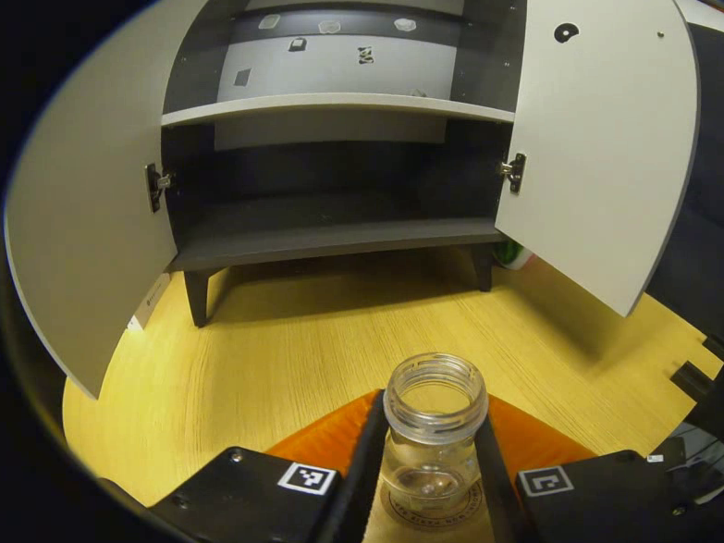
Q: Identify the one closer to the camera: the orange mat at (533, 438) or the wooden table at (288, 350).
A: The orange mat.
